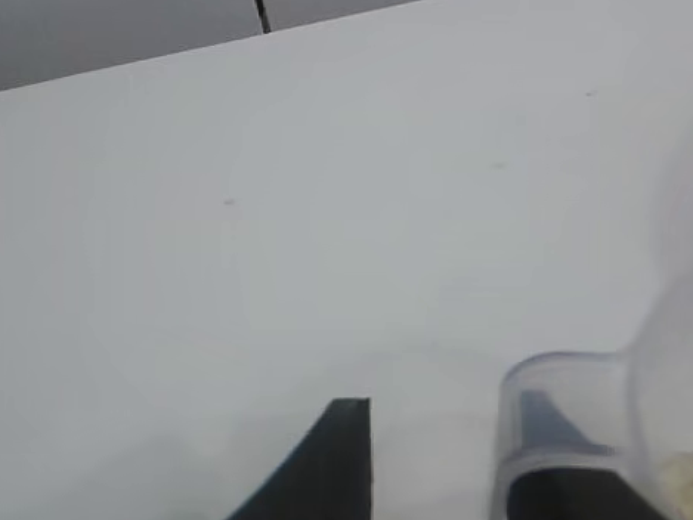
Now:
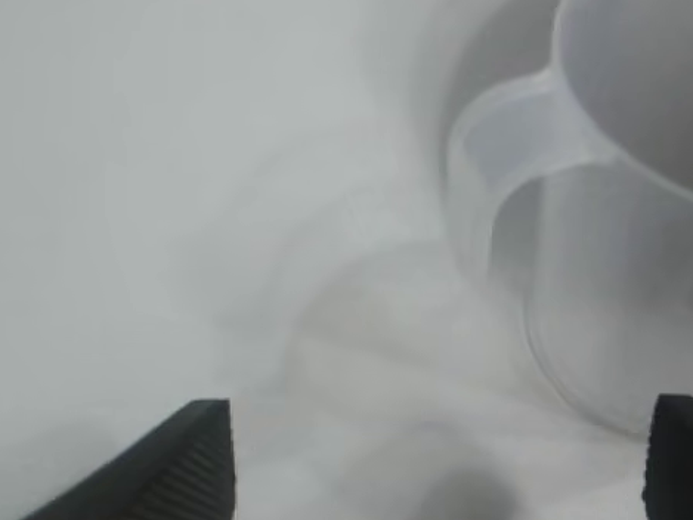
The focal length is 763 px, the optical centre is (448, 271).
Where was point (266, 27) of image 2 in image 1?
[538, 187]
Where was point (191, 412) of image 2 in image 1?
on the gripper
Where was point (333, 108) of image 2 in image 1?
[622, 284]
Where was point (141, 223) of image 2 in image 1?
[427, 412]
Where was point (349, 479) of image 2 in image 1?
out of view
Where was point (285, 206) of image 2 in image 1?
[583, 401]
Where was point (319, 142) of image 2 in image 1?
[612, 324]
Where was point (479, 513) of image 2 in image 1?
out of view
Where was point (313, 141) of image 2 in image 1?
[605, 322]
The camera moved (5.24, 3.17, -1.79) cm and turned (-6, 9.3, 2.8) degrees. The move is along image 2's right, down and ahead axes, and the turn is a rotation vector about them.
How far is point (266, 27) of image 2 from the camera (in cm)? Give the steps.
Same point in image 1: (538, 187)
Lens distortion: small
Corrected for the turn = (538, 187) rotated by (6, -9.3, -2.8) degrees = (408, 104)
Shift in x = 408 - 266 = 142 px
Pixels from centre = 408 - 448 = -40 px
Depth = (focal length * move right - pixels from centre * move ahead) / shift = (763 * 5.24 - (-40) * (-1.79)) / 142 = (3998.12 - 71.6) / 142 = 3926.52 / 142 = 27.7 cm
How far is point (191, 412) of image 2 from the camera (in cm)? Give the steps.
Same point in image 1: it moves with the camera, so can't triangulate
Estimated depth ~ 11.2 cm
